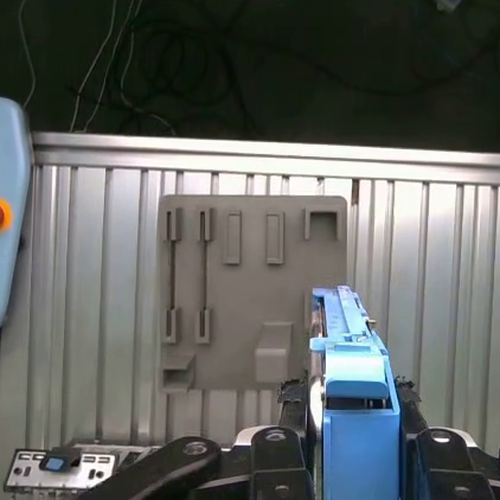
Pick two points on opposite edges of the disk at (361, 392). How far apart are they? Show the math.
Actual size ≈ 2.6 cm
Endpoints: (309, 392), (397, 392)
Apparent size = 397 - 309 = 88 px
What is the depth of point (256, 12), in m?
1.363
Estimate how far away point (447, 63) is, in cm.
137.8
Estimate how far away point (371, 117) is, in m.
1.378
